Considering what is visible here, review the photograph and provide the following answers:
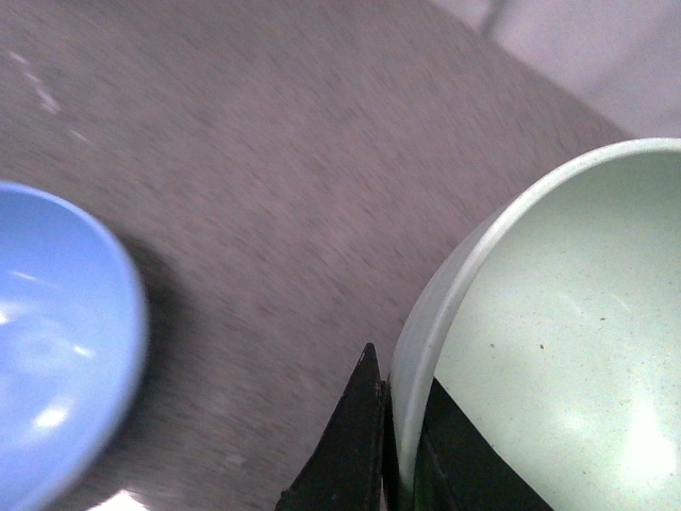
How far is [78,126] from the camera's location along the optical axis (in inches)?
11.94

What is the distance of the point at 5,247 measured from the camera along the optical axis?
220 mm

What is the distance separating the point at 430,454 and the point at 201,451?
18.8 centimetres

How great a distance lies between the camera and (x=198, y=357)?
24.1cm

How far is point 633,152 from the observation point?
7.9 cm

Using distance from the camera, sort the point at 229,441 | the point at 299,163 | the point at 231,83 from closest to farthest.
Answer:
the point at 229,441, the point at 299,163, the point at 231,83

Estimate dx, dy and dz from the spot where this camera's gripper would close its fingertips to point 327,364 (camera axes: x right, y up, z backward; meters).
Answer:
(-0.016, -0.039, -0.149)

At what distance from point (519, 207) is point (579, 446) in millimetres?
111

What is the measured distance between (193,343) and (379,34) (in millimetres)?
337

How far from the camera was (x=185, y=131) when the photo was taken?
1.038 feet

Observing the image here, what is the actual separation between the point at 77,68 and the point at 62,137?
0.071 m

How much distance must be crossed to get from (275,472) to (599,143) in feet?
1.232

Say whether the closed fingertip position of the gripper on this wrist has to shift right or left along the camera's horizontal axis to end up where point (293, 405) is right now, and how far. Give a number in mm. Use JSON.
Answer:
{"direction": "left", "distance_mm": 35}

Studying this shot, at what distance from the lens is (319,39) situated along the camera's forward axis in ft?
1.277

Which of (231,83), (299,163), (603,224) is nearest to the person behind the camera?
(603,224)

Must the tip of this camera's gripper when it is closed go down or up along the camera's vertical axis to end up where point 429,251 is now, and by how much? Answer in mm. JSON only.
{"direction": "up", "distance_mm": 29}

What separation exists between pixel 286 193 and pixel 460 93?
0.654ft

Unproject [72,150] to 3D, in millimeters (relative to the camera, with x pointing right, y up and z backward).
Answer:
(-187, 77, -293)

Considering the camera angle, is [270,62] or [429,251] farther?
[270,62]

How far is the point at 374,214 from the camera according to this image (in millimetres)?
307

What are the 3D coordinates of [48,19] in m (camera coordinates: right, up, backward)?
(-0.241, 0.199, -0.346)

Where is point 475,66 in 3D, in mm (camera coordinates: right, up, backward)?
(129, 187, -405)

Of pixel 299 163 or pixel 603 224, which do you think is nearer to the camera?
pixel 603 224

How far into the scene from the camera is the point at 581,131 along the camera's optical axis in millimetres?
381

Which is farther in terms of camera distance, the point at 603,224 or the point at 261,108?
the point at 261,108

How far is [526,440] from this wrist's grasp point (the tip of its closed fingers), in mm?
72

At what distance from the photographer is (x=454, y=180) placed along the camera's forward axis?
1.102 ft
